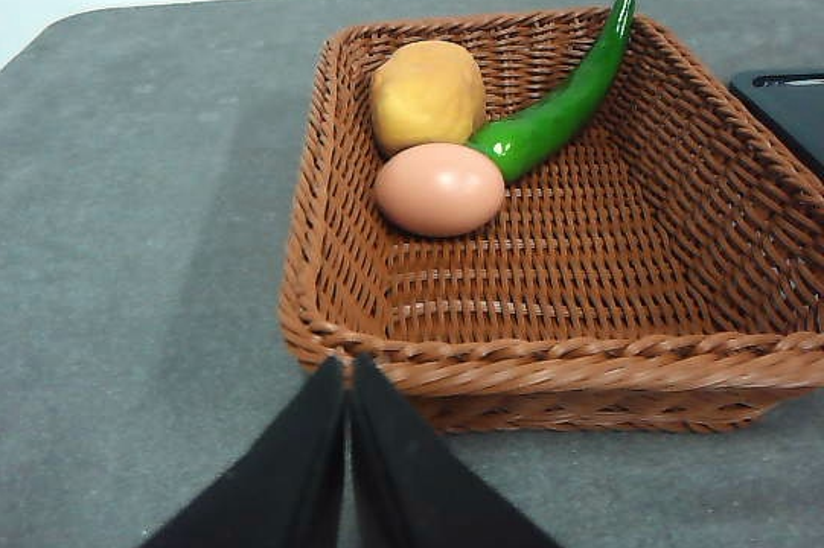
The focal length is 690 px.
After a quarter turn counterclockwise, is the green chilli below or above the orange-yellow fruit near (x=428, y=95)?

above

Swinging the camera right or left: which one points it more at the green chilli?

right

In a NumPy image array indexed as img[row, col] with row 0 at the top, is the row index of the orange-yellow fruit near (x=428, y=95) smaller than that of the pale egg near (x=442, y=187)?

yes

